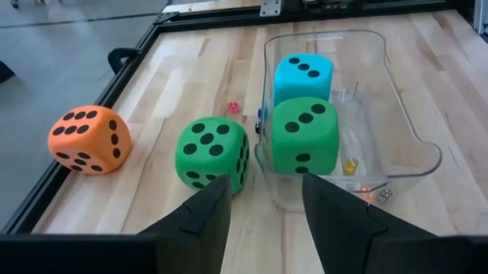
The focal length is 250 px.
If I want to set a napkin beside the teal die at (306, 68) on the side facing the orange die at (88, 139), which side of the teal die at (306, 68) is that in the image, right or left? Left
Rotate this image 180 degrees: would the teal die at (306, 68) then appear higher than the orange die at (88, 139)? No
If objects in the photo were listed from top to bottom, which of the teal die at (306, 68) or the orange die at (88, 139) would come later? The orange die
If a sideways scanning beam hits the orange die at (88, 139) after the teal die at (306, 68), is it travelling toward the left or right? Left
